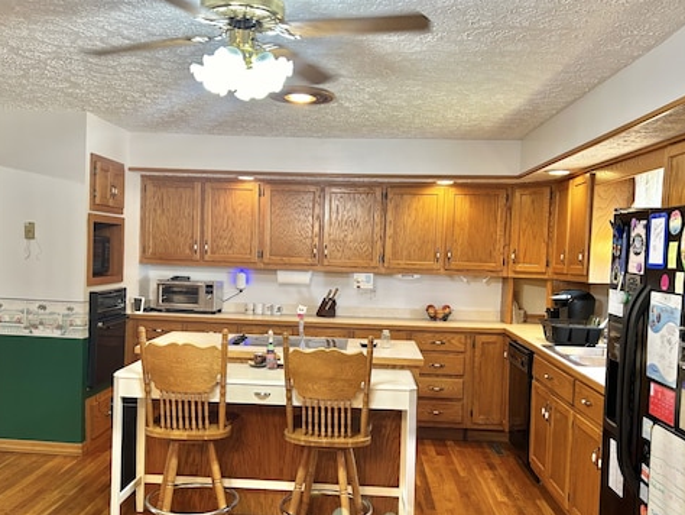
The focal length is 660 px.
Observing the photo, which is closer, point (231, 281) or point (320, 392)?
point (320, 392)

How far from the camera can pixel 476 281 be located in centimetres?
594

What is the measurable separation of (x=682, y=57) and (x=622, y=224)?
2.36ft

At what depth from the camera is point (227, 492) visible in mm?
3560

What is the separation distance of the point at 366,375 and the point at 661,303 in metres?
1.34

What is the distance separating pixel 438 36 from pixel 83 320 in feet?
10.3

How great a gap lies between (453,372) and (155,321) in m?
2.47

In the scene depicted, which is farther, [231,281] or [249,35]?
[231,281]

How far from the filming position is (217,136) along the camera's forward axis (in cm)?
540

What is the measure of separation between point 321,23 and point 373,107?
2.00 metres

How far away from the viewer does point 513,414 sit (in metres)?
4.83

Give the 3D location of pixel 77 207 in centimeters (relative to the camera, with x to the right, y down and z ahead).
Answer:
(-186, -35, 456)

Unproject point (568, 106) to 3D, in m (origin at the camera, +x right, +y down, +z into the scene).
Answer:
(1.35, -0.90, 4.09)

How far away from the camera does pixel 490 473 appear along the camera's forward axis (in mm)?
4574

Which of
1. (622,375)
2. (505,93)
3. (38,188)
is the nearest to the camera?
(622,375)

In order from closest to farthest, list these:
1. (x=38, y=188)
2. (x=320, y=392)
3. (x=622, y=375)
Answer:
(x=622, y=375)
(x=320, y=392)
(x=38, y=188)

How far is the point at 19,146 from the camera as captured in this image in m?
4.58

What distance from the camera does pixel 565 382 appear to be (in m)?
3.69

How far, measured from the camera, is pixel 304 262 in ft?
18.5

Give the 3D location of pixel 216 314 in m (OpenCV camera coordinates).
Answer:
(-1.08, 0.49, 5.53)

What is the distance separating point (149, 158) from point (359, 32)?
354 centimetres

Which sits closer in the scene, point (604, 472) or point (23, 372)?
point (604, 472)

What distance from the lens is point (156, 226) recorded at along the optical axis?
5.62m
